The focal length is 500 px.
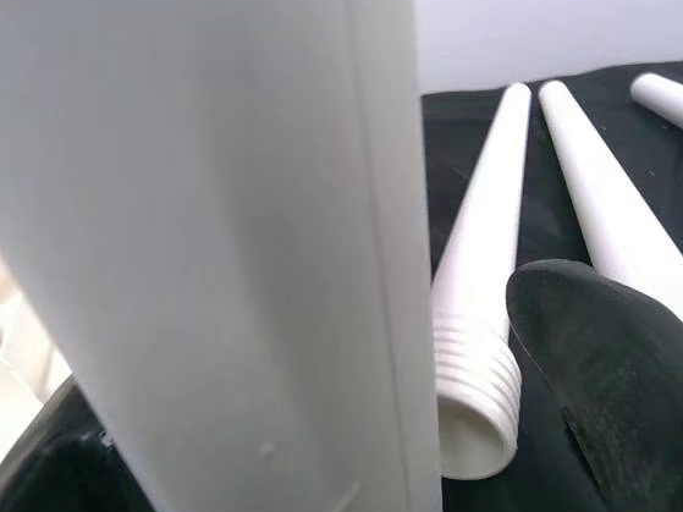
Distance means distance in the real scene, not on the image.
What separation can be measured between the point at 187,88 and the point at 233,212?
1.3 centimetres

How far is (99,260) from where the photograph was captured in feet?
0.156

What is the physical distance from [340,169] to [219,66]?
1.7 centimetres

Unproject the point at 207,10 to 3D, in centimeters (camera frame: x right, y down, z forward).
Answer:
(-1.1, -2.0, 4.0)

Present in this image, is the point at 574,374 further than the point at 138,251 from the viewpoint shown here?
Yes

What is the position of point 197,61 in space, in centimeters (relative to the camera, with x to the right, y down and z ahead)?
(-1.2, -1.7, 4.2)

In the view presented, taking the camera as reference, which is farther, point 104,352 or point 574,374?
point 574,374

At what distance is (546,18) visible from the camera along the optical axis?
1.631ft

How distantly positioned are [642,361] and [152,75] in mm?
65

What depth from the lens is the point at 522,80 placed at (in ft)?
1.713

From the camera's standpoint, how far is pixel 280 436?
0.060 metres

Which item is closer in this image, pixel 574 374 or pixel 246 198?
pixel 246 198

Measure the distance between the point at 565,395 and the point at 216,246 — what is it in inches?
2.36

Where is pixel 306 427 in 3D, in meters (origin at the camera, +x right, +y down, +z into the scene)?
(-0.004, 0.021, 0.062)

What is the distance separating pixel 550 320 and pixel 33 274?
76 mm

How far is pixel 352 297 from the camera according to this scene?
60 mm

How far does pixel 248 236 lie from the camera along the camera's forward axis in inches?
2.02

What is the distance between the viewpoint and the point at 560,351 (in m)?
0.080

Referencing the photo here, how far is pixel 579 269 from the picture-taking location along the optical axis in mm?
85

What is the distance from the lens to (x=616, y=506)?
0.216 feet
